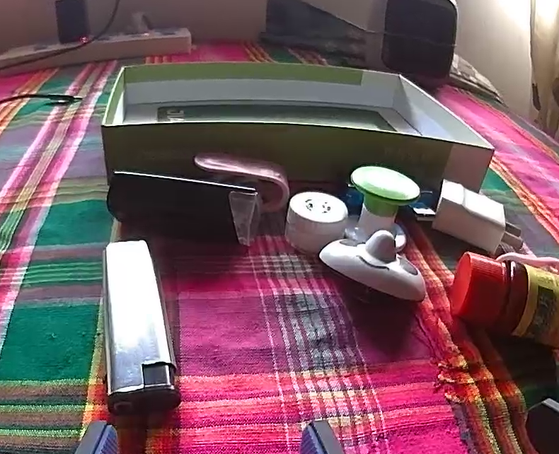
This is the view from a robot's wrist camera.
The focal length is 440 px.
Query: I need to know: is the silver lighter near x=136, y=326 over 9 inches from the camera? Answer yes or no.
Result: no
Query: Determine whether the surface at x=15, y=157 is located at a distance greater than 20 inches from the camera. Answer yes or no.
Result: no
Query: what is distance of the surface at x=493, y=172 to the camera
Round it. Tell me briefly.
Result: 13 inches or so.
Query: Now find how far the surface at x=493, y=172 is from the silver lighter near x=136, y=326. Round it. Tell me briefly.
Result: Roughly 12 inches in a straight line.
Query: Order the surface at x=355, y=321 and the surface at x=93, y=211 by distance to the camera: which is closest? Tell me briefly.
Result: Closer: the surface at x=355, y=321
